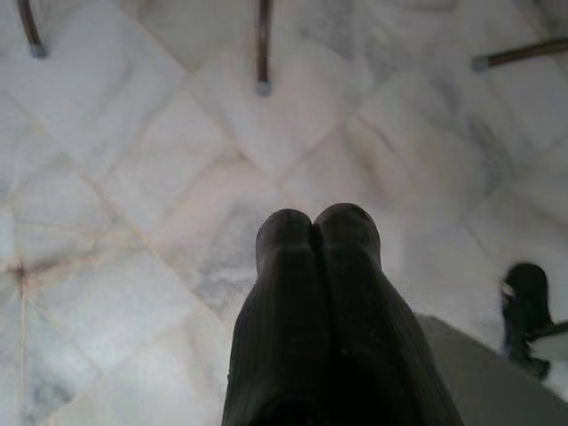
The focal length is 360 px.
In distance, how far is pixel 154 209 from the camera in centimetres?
65.6

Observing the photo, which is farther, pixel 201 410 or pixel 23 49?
pixel 23 49

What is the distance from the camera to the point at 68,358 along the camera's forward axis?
0.656m

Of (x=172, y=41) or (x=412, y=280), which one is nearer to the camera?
(x=412, y=280)

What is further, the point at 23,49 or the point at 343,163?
the point at 23,49

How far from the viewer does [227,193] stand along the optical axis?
25.40 inches

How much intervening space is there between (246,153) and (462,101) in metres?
0.382

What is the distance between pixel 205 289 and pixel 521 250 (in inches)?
21.03

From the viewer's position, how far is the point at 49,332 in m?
0.662

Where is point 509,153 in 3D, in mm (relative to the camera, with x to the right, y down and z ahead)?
(371, -99, 609)

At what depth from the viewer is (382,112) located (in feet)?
2.074

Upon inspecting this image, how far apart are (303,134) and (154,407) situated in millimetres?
543

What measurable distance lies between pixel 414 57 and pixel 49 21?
69.0 centimetres

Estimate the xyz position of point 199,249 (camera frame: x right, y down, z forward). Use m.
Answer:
(-0.155, 0.064, 0.644)

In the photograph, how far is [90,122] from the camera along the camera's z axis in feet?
2.222

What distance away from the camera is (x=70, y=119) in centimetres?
68.1

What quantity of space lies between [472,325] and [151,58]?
0.734 metres

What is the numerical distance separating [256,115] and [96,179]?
1.040 feet

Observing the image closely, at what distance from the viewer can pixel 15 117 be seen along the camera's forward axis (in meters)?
0.692

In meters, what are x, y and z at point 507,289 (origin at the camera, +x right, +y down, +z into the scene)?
(0.344, 0.120, 0.572)

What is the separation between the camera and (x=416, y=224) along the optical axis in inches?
24.19
